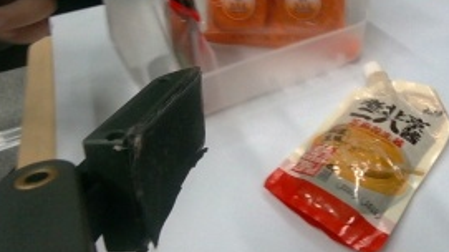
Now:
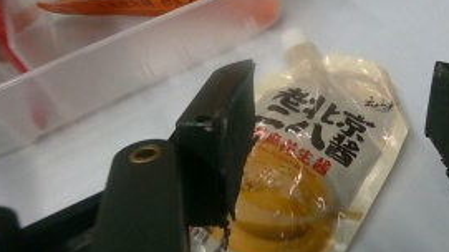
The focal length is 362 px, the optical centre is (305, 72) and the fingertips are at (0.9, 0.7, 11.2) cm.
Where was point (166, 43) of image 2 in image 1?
[285, 65]
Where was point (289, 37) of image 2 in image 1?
[368, 67]
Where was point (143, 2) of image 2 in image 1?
[264, 37]
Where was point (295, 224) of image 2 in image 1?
[384, 171]
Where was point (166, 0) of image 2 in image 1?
[280, 37]
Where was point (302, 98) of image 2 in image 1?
[380, 105]
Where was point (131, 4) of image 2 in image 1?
[255, 37]
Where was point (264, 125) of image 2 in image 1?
[357, 117]
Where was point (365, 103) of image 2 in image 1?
[423, 111]
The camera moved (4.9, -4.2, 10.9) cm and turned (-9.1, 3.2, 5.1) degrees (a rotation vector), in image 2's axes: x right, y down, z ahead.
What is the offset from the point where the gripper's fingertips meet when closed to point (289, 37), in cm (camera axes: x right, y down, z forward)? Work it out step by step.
In image 1: (368, 67)
Lens distortion: small
Corrected for the turn = (368, 67) rotated by (9.1, -3.2, -5.1) degrees = (345, 4)
Shift in x = 345 − 289 = 56 px
Pixels from centre = 345 − 305 = 40 px
Depth = (focal length × move right − pixels from centre × move ahead) / shift = (362 × 4.9 − 40 × 10.9) / 56 = (1773.8 − 436) / 56 = 1337.8 / 56 = 23.9 cm
Right of the camera = (x − centre x) × depth / focal length = (289 − 305) × 23.9 / 362 = -1.1 cm
Down from the camera = (y − centre y) × depth / focal length = (37 − 72) × 23.9 / 362 = -2.3 cm
Offset = (right, down, depth) − fingertips = (-1.1, -2.3, 23.9) − (0.9, 0.7, 11.2) = (-2.0, -3.0, 12.7) cm
Between the fingers? no
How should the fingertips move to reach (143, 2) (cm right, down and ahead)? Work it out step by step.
In image 1: (264, 37)
Lens distortion: small
Corrected for the turn = (264, 37) rotated by (9.1, -3.2, -5.1) degrees = (236, -18)
Shift in x = 236 − 143 = 93 px
Pixels from centre = 236 − 305 = -69 px
Depth = (focal length × move right − pixels from centre × move ahead) / shift = (362 × 4.9 − (-69) × 10.9) / 93 = (1773.8 − (-752.1)) / 93 = 2525.9 / 93 = 27.2 cm
Right of the camera ≈ -12.3 cm
Down from the camera ≈ -5.3 cm
Offset = (right, down, depth) − fingertips = (-12.3, -5.3, 27.2) − (0.9, 0.7, 11.2) = (-13.2, -6.0, 16.0) cm
Between the fingers? no
